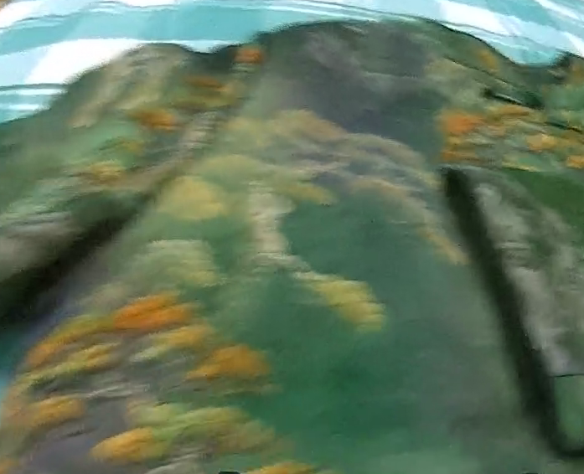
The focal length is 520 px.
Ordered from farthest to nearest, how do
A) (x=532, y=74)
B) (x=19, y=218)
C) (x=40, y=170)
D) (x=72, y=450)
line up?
(x=532, y=74) > (x=40, y=170) > (x=19, y=218) > (x=72, y=450)

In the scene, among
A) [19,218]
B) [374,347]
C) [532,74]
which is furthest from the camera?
[532,74]

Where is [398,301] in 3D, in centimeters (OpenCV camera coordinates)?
(4.0, 2.4, 19.4)

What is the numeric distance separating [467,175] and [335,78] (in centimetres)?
12.0

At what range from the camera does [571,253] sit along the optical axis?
0.193 metres

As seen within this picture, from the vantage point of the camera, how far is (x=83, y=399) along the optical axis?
0.512 ft

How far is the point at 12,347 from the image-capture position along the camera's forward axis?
203 millimetres

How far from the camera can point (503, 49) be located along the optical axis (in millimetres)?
461

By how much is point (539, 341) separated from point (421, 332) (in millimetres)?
43

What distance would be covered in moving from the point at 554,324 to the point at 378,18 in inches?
15.39

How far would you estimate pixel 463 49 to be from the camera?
334 millimetres

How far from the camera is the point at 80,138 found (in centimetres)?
25.6

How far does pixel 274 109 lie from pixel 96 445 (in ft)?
0.625

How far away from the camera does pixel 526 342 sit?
17.3 cm

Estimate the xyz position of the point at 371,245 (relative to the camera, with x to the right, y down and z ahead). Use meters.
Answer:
(0.033, 0.003, 0.215)

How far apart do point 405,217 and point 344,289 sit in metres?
0.054

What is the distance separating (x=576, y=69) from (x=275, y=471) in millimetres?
394

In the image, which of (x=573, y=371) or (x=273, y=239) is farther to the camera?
(x=273, y=239)

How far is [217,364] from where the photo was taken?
16.6cm

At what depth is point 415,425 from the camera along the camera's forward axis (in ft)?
0.501

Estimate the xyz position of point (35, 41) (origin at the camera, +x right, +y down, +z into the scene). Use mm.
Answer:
(-249, -198, 436)

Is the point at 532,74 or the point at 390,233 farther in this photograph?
the point at 532,74

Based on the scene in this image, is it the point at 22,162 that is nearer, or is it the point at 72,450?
the point at 72,450
